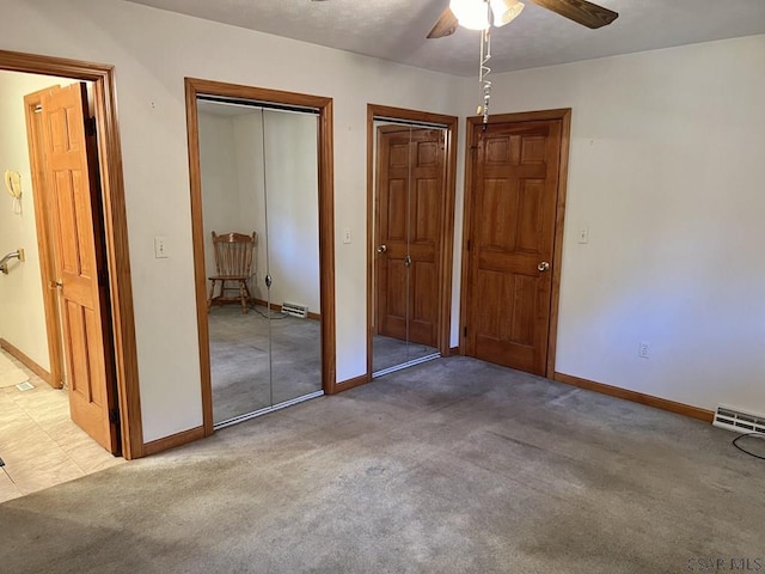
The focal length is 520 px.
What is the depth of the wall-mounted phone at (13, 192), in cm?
409.0
